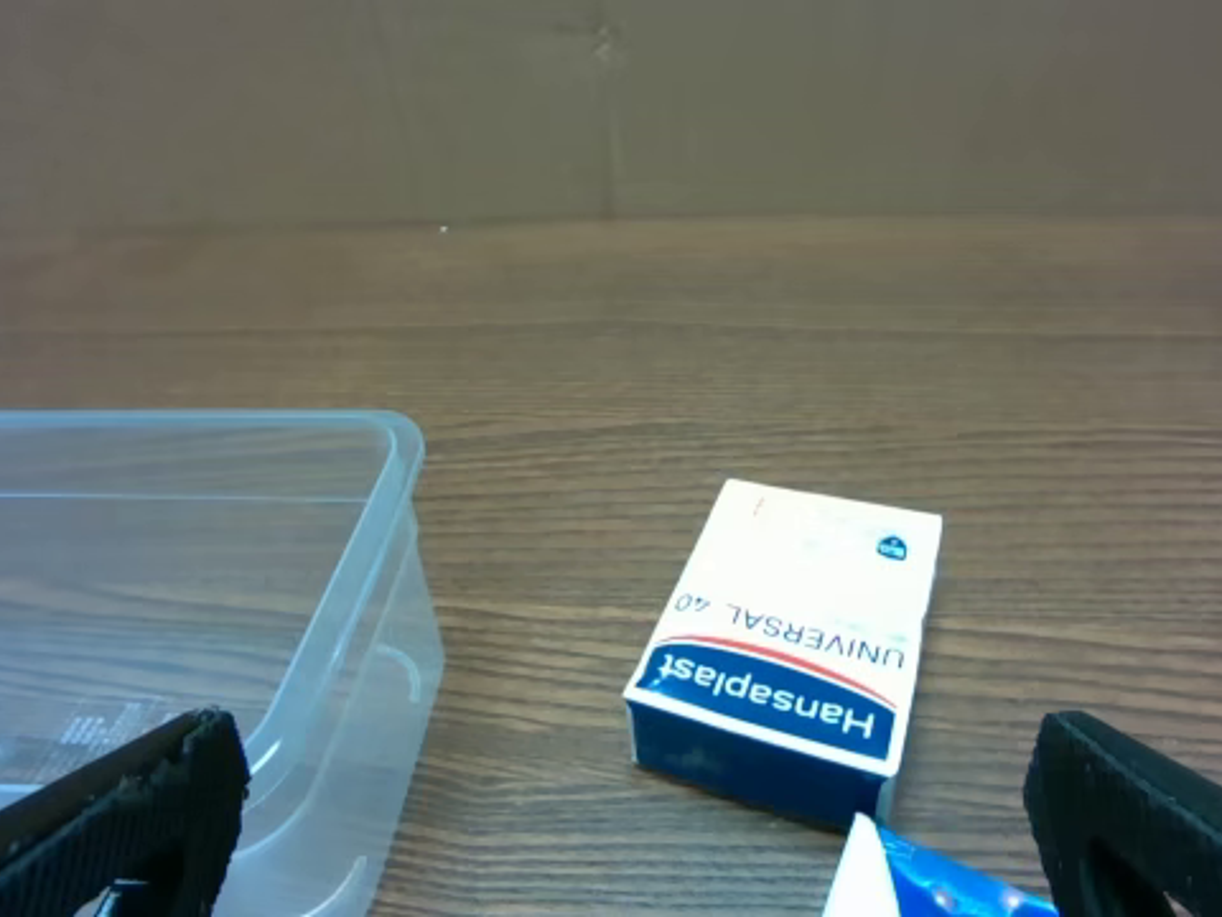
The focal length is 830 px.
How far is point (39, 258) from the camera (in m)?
0.647
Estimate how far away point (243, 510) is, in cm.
27.7
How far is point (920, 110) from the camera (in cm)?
54.7
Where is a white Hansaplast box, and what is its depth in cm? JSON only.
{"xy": [770, 691], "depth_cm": 24.1}
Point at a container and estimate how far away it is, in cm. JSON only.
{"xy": [98, 571], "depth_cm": 31.5}
